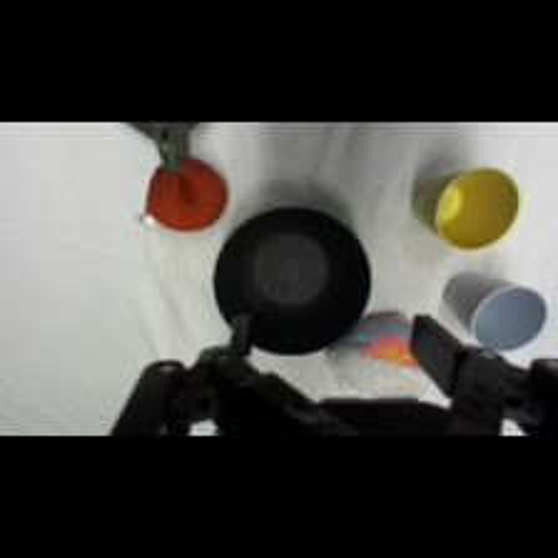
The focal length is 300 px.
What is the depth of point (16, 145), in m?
0.35
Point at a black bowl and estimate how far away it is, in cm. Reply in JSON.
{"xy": [302, 280], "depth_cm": 39.5}
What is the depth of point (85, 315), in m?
0.42
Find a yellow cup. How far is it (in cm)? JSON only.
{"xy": [474, 210], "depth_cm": 33.6}
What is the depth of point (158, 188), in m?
0.31
